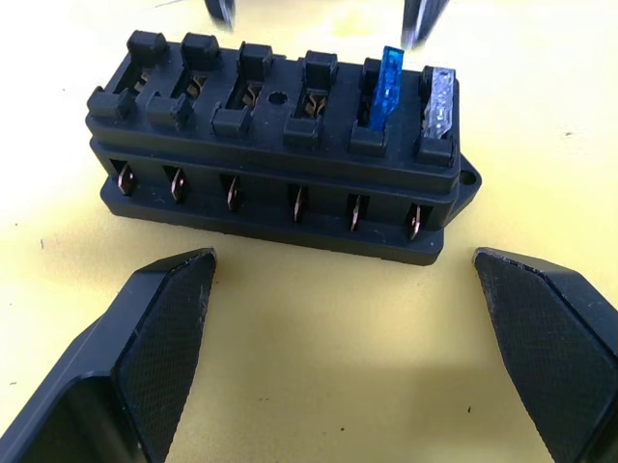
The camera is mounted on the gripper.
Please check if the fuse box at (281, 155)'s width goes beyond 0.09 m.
No.
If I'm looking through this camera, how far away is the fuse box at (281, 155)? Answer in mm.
I'd say 84 mm.
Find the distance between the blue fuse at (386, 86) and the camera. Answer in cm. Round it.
I'd estimate 9 cm.
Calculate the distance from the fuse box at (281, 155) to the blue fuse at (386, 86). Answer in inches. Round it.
I get 1 in.
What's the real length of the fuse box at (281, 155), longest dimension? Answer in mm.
I make the fuse box at (281, 155) about 102 mm.
